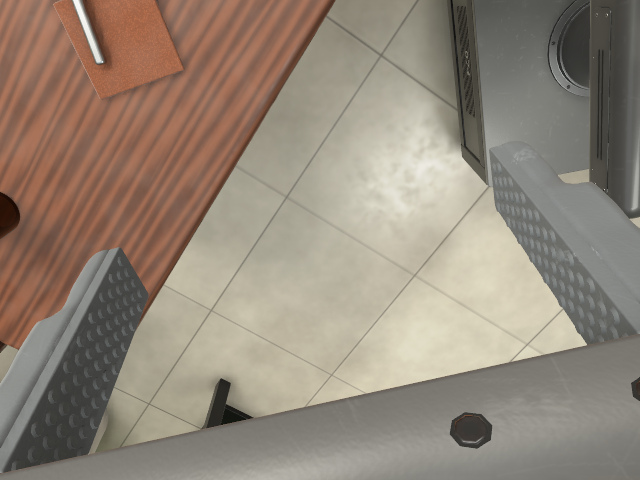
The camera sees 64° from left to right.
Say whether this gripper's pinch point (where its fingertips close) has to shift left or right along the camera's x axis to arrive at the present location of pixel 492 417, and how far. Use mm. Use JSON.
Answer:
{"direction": "right", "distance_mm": 24}

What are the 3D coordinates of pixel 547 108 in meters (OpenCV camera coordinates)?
(0.460, -0.266, 1.041)

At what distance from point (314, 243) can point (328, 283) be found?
139mm

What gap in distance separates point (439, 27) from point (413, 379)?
1.08 m

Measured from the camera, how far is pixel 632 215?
0.58m

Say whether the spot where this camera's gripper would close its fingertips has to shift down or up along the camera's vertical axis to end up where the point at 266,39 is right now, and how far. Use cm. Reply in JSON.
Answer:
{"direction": "up", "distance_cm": 22.3}

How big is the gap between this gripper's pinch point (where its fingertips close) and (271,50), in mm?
485

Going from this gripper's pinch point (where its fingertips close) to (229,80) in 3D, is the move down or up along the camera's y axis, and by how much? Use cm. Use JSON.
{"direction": "up", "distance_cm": 18.2}

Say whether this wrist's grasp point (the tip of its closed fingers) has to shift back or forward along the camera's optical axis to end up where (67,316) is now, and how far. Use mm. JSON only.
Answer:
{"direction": "back", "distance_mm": 26}

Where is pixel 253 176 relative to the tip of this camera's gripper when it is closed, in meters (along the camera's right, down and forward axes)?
(-0.179, -0.171, 1.267)

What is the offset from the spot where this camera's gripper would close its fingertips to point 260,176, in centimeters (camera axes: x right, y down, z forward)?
(-16.0, -17.1, 126.6)

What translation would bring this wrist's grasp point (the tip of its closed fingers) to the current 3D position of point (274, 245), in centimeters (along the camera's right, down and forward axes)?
(-12.9, 2.0, 135.3)

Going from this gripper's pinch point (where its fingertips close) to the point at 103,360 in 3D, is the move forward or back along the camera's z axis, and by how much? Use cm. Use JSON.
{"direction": "back", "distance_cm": 2.2}

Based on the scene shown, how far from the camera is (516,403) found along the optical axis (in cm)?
6.1

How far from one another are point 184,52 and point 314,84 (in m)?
0.76

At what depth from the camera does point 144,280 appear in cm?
71.4

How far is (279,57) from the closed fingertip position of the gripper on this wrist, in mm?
484

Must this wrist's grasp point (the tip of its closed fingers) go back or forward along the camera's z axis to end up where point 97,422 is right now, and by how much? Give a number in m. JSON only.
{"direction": "back", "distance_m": 0.032}

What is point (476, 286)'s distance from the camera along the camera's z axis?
1.55 m

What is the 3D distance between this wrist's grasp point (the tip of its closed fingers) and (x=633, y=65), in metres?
0.51
